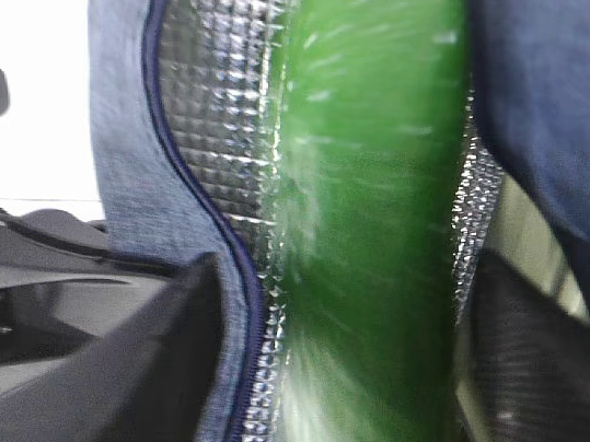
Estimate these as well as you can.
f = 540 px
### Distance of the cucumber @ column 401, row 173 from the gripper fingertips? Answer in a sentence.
The distance separating the cucumber @ column 401, row 173 from the fingertips is 1.4 inches.

